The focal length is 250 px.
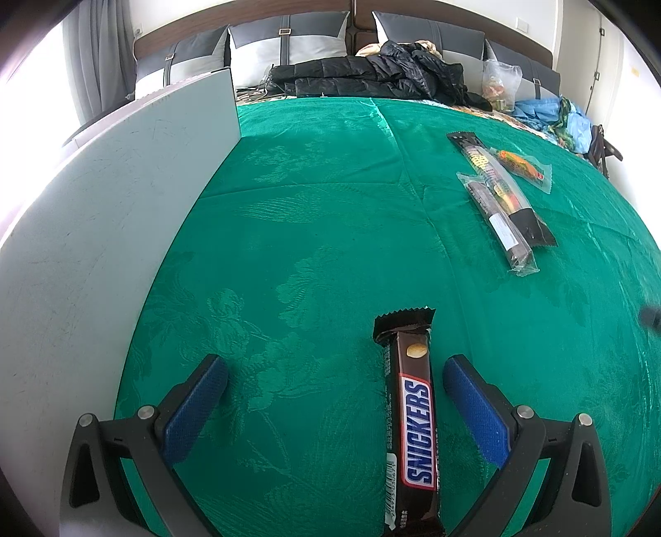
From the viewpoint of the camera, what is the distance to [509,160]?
0.233 meters

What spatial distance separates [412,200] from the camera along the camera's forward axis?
185 mm

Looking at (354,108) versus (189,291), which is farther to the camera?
(354,108)

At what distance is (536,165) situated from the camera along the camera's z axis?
8.98 inches

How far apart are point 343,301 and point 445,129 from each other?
1.073ft

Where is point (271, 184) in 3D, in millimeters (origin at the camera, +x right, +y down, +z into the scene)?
(-53, -84, 199)

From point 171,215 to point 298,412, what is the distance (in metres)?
0.163

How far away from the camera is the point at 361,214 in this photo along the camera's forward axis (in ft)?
0.569

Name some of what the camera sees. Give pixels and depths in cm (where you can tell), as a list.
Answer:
- green cloth (331,231): 16.3 cm
- grey-white board (91,231)
- small clear pouch (523,165)
- black jacket (372,77): 67.5 cm

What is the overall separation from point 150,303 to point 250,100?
839mm

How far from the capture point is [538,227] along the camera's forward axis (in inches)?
6.18

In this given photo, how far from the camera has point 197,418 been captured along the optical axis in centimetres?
7.6

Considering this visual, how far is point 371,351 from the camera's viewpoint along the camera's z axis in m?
0.116

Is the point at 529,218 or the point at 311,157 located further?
the point at 311,157

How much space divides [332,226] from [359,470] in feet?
0.462

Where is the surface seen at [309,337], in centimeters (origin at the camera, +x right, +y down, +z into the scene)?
(-1.2, 2.6, 12.1)

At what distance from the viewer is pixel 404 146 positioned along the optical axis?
9.71 inches

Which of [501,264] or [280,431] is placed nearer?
[280,431]
